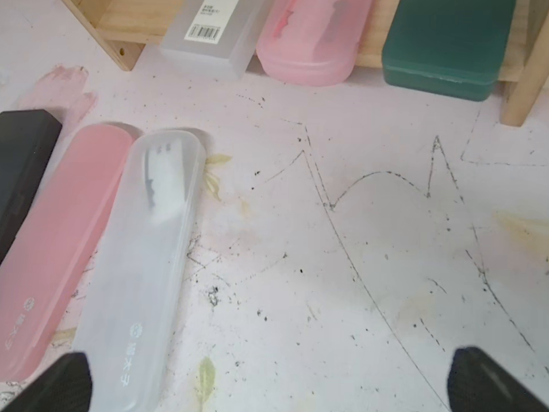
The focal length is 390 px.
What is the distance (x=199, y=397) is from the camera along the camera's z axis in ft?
0.95

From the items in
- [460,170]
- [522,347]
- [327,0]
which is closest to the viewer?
[522,347]

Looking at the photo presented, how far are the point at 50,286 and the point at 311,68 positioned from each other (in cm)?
27.2

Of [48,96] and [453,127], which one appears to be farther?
[48,96]

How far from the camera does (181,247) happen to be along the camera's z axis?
0.32 meters

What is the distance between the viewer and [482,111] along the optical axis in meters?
0.31

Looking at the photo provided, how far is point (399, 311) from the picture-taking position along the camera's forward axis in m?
0.28

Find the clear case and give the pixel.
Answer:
(137,266)

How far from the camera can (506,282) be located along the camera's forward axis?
0.27 metres

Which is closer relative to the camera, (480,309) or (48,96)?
(480,309)

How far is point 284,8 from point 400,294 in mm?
214

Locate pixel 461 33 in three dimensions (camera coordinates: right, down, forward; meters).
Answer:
(0.117, -0.101, 0.233)

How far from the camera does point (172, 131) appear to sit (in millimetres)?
359

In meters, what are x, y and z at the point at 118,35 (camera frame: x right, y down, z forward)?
(-0.156, -0.160, 0.365)

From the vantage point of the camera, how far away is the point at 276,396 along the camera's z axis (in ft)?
0.91

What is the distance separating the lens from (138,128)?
395 mm

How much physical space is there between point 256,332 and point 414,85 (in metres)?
0.20

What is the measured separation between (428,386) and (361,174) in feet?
0.47
